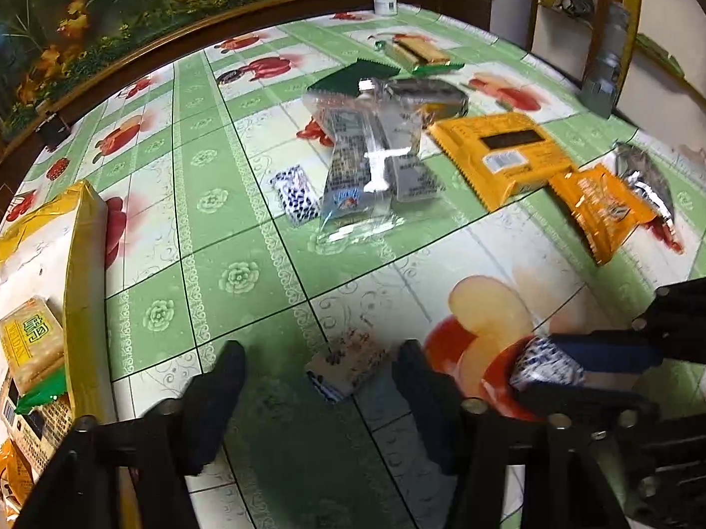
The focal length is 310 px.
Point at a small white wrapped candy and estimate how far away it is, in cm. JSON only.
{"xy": [348, 370], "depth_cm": 12.0}
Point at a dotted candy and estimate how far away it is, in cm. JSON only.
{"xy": [296, 195], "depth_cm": 16.5}
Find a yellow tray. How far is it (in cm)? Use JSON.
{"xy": [81, 248], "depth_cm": 15.2}
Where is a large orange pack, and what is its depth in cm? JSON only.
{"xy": [500, 152], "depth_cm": 16.2}
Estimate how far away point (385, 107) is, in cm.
15.9
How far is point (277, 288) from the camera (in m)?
0.154
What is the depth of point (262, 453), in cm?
11.1
